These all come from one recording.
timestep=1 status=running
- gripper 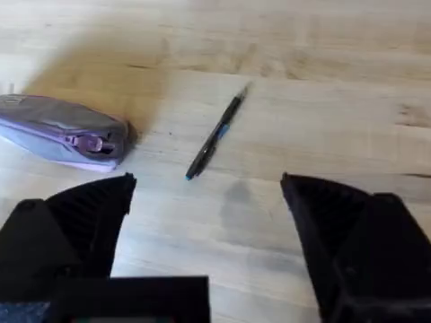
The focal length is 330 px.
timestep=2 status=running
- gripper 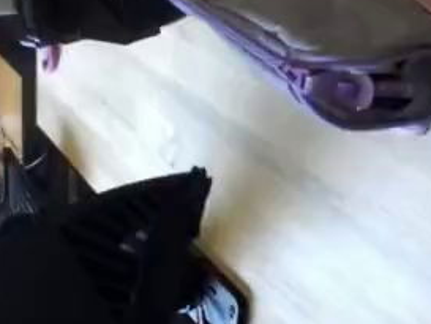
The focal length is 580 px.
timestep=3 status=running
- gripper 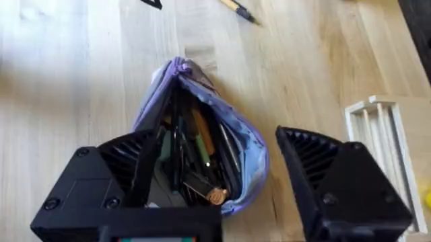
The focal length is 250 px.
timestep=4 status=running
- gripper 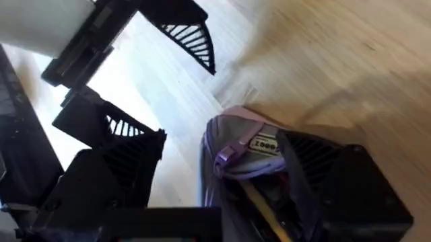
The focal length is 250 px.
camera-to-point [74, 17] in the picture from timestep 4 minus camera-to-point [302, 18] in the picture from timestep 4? Around -49 mm.
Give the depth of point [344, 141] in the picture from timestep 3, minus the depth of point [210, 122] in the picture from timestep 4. 115 mm.
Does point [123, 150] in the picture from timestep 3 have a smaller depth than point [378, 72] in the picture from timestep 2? Yep.
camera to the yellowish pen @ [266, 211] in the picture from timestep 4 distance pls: Around 232 mm.
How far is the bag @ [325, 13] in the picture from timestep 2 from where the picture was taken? Around 290 mm.
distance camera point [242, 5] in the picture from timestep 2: Around 319 mm.
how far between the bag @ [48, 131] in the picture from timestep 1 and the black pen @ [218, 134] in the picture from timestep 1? Around 213 mm.
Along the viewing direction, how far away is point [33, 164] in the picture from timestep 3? Around 311 mm.
